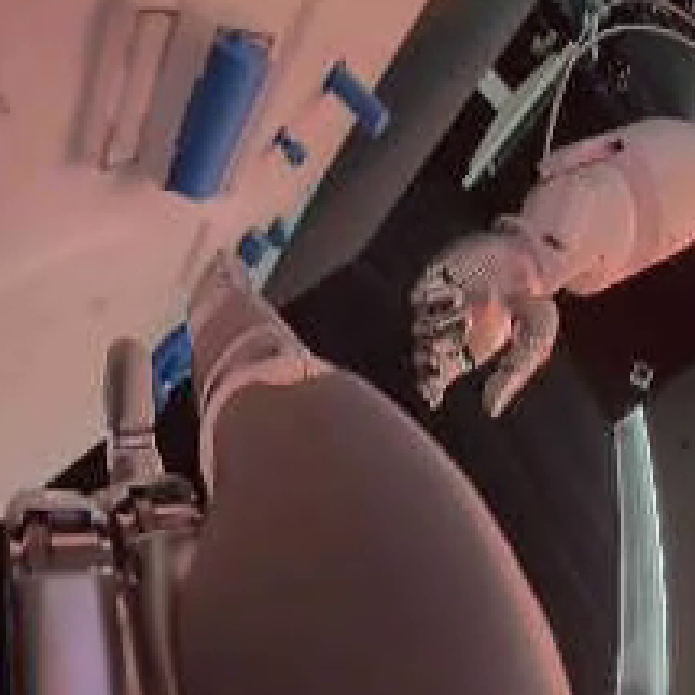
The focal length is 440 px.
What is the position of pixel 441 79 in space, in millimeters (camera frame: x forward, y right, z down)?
(507, 122, -259)

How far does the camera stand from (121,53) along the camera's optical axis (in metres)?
0.128

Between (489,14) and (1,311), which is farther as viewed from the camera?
(489,14)

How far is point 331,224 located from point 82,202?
0.414 m

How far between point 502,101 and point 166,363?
1.534 metres

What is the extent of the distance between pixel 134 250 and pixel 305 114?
138 millimetres

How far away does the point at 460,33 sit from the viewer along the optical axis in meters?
0.447

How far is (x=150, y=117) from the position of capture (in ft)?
0.516

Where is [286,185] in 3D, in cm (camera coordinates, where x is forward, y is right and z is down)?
(34.7, -4.6, -10.5)

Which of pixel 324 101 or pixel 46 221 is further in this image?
pixel 324 101

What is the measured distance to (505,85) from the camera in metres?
1.488

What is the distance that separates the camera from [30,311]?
0.579 feet

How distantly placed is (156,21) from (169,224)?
125 mm

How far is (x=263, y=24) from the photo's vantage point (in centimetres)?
19.5

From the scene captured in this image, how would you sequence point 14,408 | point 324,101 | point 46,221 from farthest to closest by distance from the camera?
1. point 324,101
2. point 14,408
3. point 46,221

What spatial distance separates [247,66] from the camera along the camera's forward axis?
16.0 centimetres

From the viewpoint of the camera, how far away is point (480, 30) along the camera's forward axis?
0.490 m

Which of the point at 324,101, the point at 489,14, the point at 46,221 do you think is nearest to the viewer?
the point at 46,221

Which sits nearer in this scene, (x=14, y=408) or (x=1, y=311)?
(x=1, y=311)

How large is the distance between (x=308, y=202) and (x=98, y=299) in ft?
0.815

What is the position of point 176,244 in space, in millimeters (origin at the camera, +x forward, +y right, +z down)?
(262, -106, -56)

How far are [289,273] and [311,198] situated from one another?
0.462 feet

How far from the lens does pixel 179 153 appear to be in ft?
0.581
